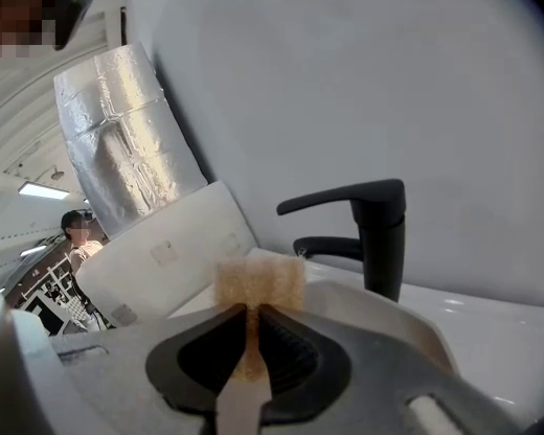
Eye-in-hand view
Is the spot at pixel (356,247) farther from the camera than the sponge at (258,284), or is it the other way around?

the spot at pixel (356,247)

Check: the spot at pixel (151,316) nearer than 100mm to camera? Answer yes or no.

no

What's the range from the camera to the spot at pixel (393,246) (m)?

about 0.116m

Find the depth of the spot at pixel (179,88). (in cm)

about 37.9cm

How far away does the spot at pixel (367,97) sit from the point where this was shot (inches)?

about 5.7in

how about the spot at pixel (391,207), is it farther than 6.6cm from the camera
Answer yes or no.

yes

